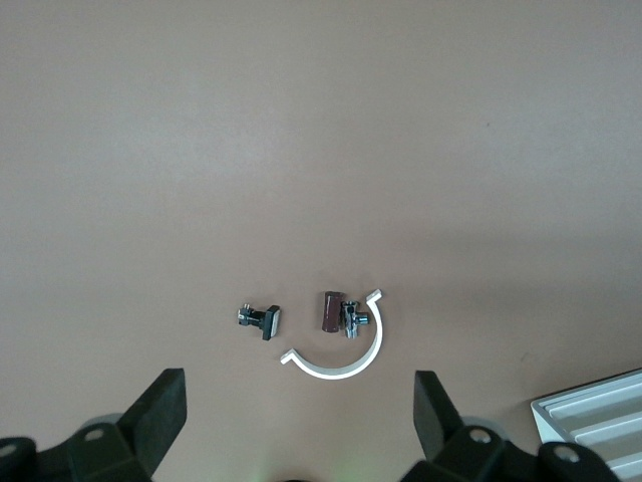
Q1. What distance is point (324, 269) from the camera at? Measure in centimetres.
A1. Maybe 63.2 centimetres.

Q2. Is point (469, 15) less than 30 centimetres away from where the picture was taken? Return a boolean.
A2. false

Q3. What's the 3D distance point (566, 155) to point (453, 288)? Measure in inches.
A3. My estimate is 10.5 inches.

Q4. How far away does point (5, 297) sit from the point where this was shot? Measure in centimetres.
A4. It's roughly 65.7 centimetres from the lens.

